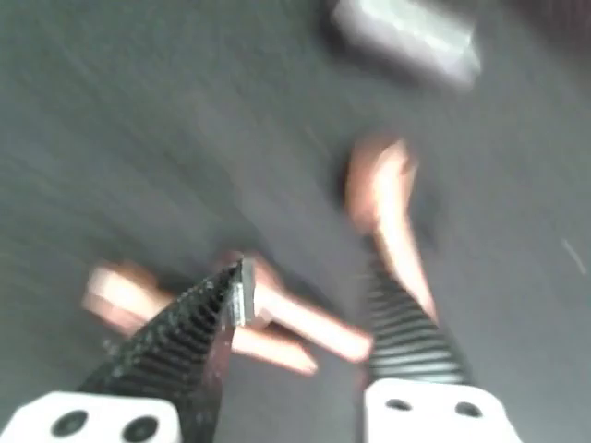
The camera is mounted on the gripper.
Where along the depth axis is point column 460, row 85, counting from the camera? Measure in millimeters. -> 113 mm
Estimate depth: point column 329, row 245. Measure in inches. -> 5.2 in
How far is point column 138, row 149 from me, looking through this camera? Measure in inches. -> 4.5 in
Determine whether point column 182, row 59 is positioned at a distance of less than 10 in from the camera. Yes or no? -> yes
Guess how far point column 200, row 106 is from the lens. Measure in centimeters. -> 11.1 cm
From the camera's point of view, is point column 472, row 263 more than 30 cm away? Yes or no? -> no
